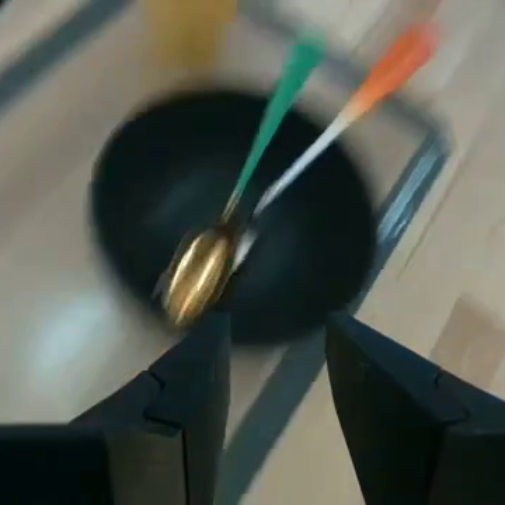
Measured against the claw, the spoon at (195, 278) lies left.
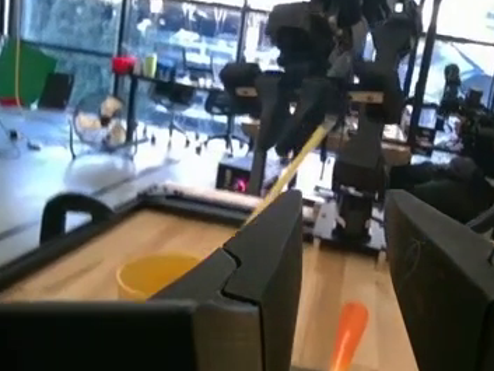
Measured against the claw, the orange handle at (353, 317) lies right.
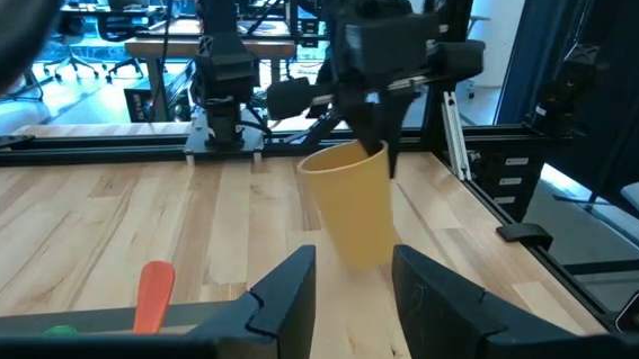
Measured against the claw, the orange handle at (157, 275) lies left.
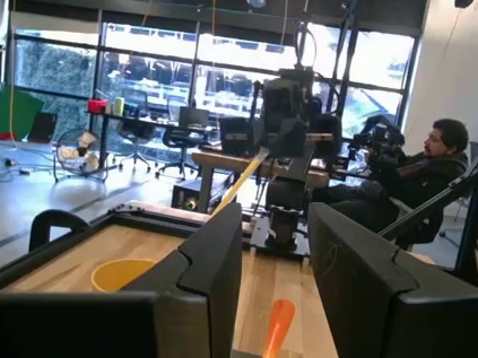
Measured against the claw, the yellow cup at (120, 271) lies left.
